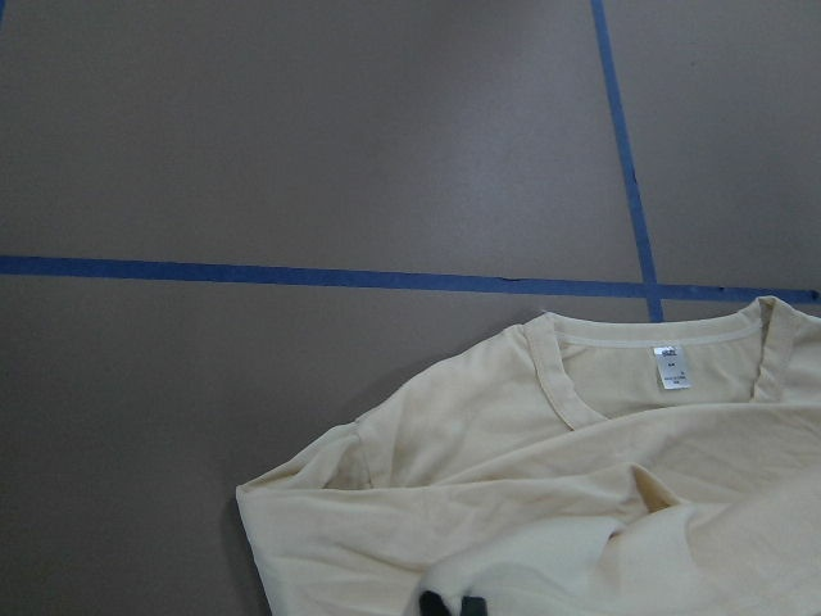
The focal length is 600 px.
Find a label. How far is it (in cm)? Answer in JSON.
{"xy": [671, 359], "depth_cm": 36.5}
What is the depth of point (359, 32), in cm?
39.7
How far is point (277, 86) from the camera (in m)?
0.371
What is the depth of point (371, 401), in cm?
32.4
